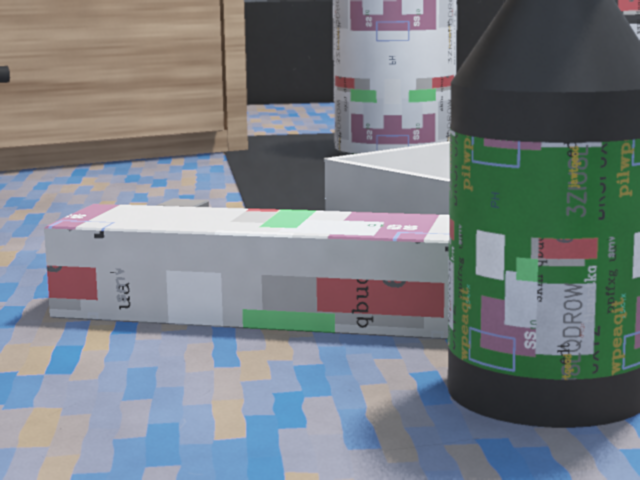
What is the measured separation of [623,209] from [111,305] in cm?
20.9

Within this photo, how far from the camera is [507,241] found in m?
0.333

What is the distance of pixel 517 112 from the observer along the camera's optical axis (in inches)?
12.76

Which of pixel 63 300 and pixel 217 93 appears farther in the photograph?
pixel 217 93

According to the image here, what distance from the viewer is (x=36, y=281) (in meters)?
0.513

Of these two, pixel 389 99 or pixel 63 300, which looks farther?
pixel 389 99

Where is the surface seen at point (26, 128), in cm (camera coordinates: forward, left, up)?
(79.1, 19.9, 7.6)

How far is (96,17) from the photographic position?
798 millimetres

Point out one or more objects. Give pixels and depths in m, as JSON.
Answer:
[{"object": "box", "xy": [252, 269], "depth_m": 0.434}]

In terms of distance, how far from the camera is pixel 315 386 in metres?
0.377

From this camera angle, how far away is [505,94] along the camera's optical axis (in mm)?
325

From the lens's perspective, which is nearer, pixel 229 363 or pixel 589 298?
pixel 589 298

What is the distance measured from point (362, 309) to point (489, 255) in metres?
0.098

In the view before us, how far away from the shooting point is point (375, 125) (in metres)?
0.801

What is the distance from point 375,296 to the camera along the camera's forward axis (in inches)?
16.74

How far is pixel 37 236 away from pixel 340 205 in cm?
15.8

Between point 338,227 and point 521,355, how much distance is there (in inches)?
4.71

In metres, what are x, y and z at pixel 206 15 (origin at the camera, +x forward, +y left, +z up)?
(0.834, 0.081, 0.161)
